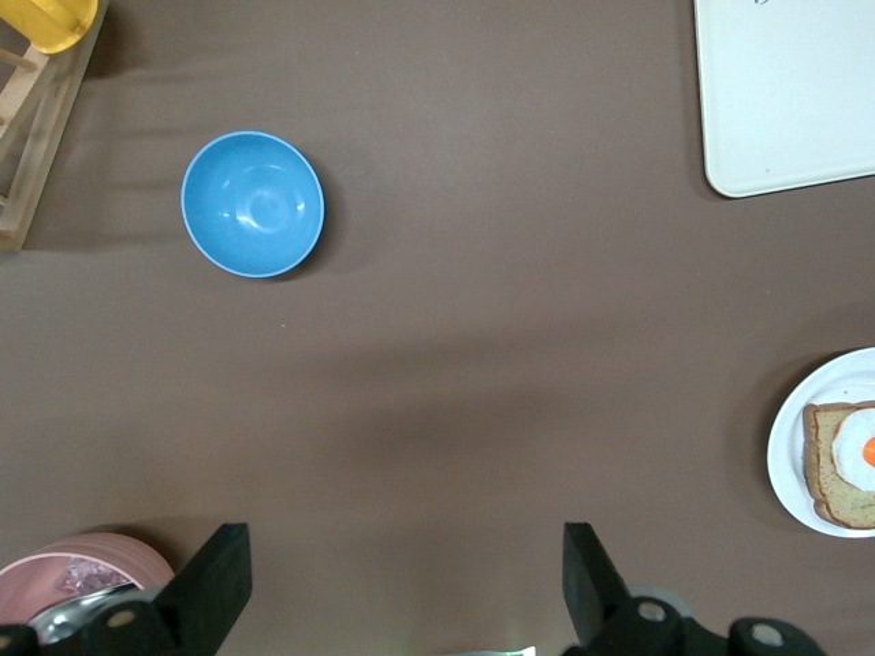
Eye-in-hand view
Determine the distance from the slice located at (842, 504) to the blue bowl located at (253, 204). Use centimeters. 68.9
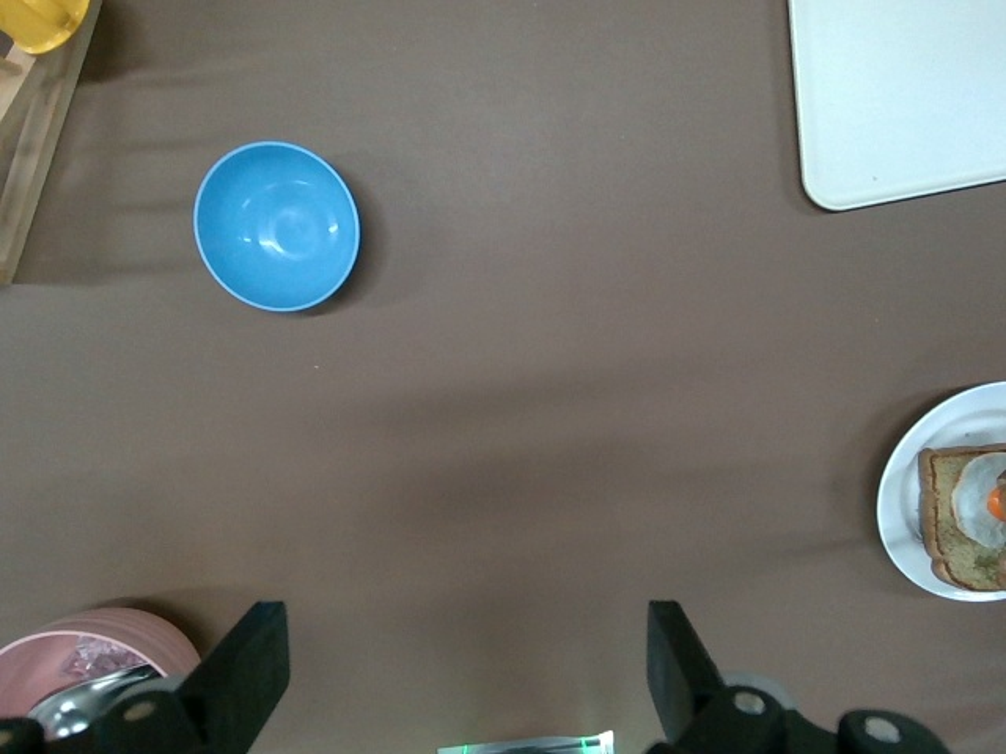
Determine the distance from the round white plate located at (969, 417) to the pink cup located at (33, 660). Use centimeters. 92.3
